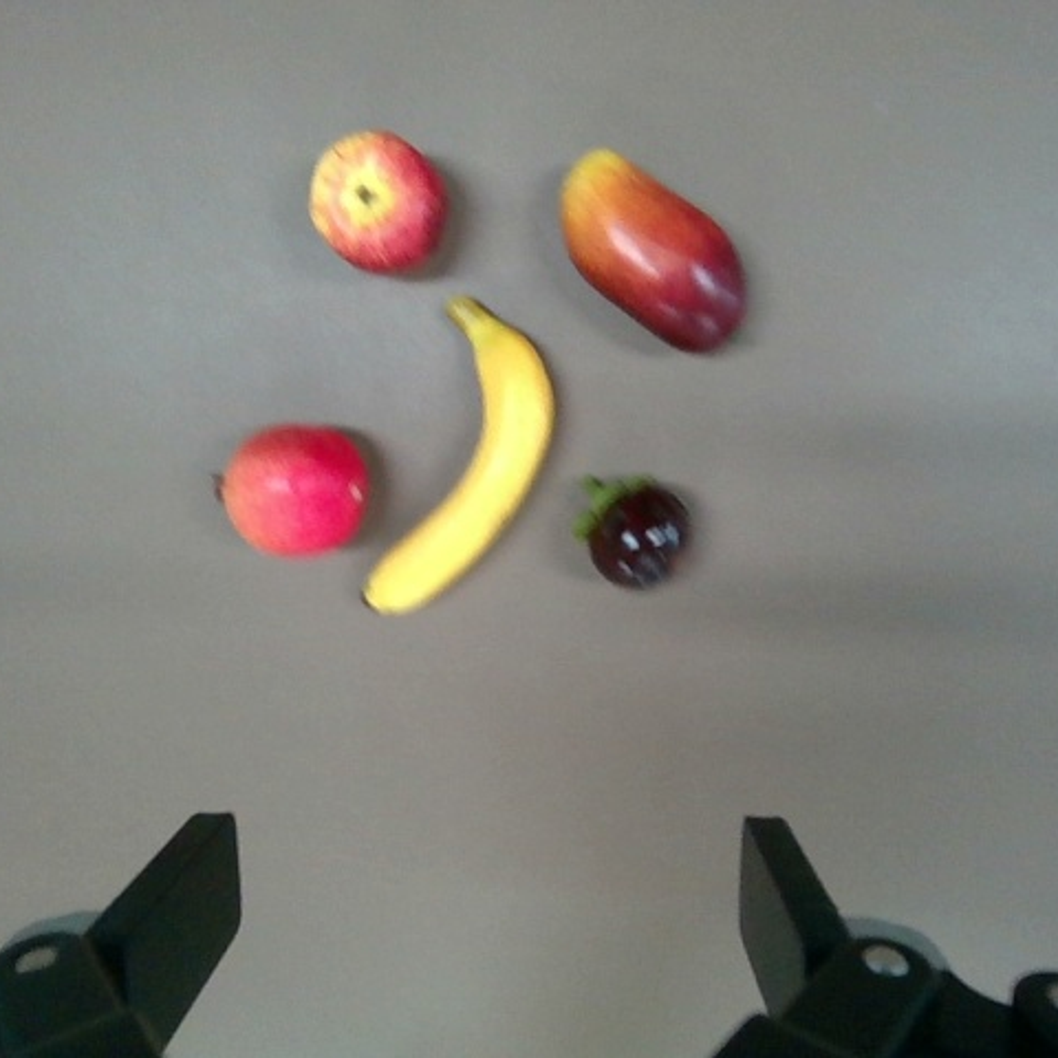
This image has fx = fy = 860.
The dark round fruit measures 5.6 centimeters across.
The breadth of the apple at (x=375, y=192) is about 7.0 centimeters.
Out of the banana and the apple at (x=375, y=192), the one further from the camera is the banana.
